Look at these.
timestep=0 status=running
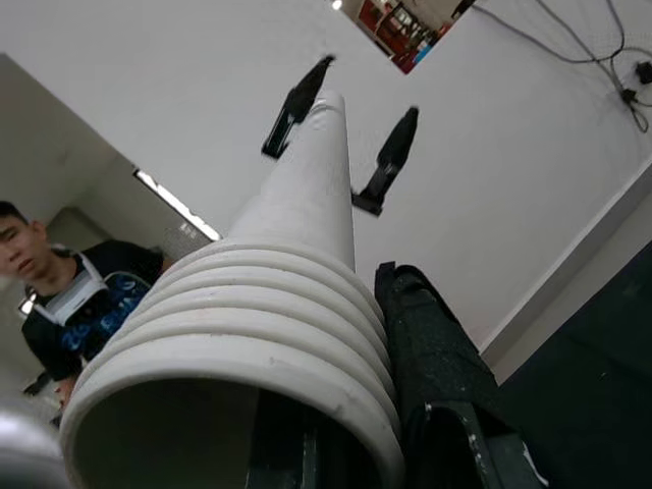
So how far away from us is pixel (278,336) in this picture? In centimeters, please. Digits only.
6.4

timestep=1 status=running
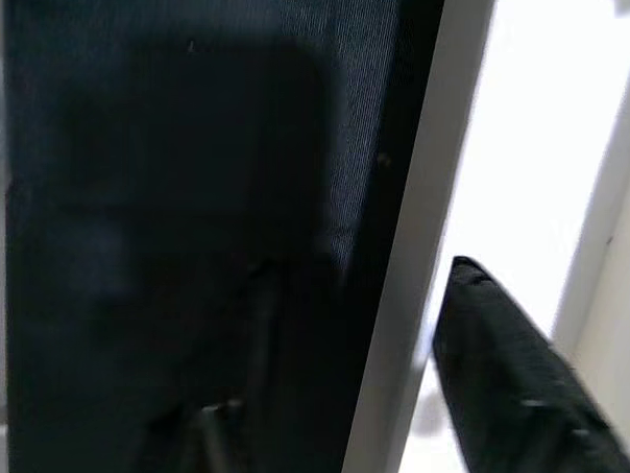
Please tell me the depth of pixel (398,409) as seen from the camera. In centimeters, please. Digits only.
8.5

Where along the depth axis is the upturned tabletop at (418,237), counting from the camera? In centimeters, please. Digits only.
8.5

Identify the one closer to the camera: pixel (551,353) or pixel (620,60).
pixel (551,353)

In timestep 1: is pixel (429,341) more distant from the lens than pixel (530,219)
No.

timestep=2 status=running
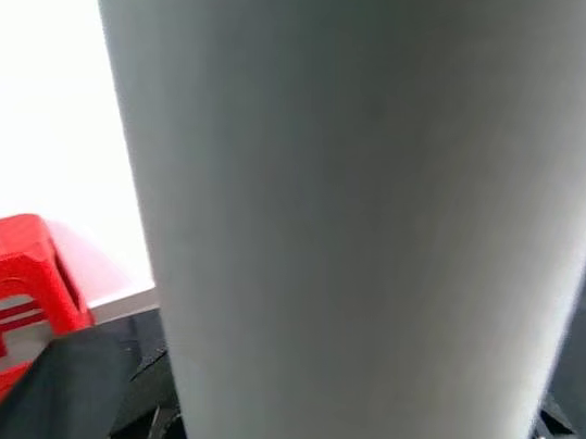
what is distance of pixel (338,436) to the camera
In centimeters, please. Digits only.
5.2

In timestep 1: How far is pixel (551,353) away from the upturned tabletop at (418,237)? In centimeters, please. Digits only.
3.1

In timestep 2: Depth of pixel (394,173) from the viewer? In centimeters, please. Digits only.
4.0

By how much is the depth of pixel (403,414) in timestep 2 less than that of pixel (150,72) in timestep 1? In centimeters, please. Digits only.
4.7

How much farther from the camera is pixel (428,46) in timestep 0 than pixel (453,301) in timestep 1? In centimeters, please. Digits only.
109.3

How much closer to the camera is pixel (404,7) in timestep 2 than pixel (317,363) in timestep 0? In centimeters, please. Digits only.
2.7

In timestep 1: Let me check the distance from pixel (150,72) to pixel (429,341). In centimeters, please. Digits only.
8.7

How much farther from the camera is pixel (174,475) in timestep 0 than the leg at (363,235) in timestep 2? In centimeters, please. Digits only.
3.1

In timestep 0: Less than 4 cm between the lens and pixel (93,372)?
No.

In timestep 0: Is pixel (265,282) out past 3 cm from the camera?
Yes.

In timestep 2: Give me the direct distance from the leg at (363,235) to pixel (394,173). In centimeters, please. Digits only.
0.6

